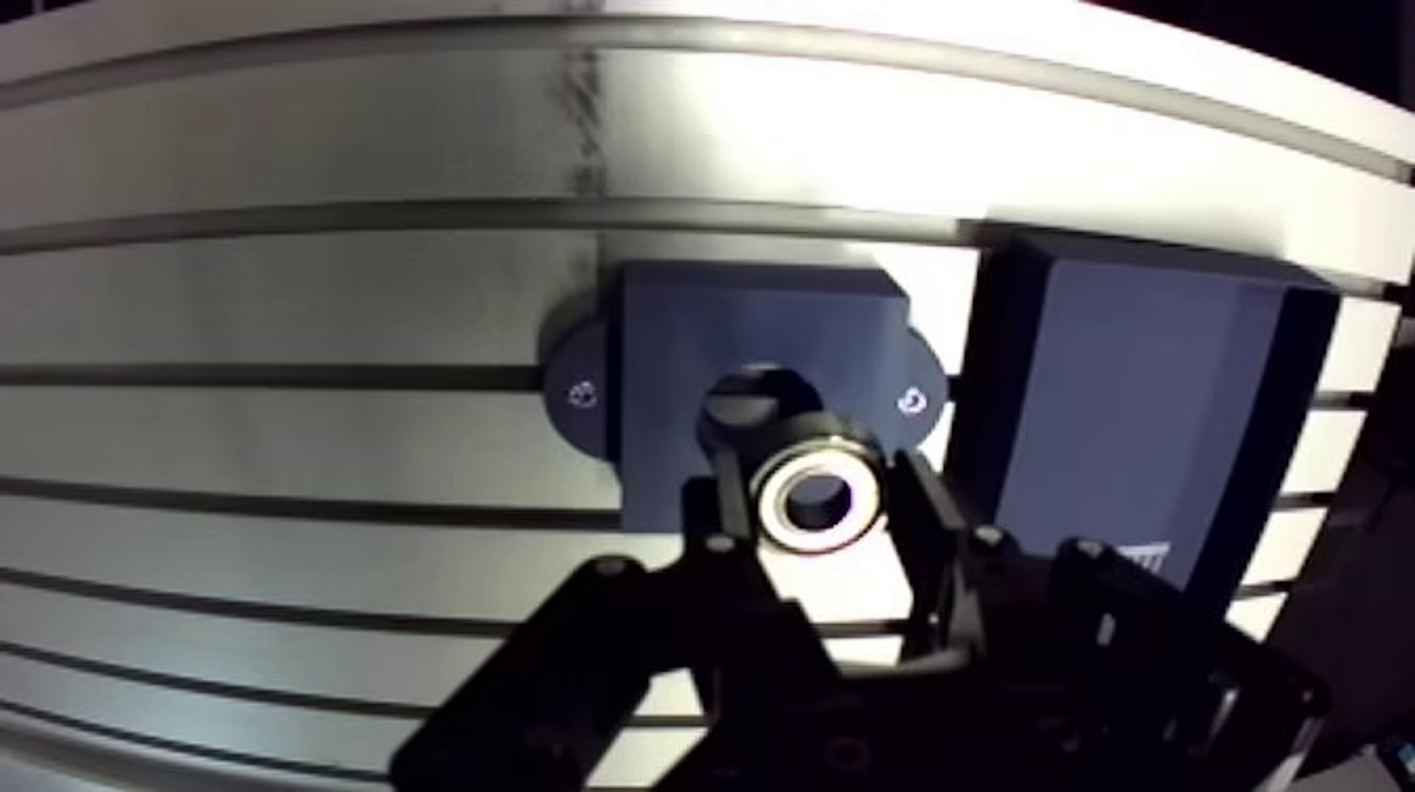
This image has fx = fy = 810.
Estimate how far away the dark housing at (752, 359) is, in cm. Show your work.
True size ≈ 10.4 cm
Edge pixels: (557, 429), (908, 304)
Size in pixels = √((908 − 557)² + (429 − 304)²) = 373 px
Distance = focal length × true size ÷ size in pixels = 810 × 10.4 ÷ 373 = 22.6 cm
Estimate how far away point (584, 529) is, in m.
0.262
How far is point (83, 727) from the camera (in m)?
0.310
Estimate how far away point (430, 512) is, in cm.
26.1
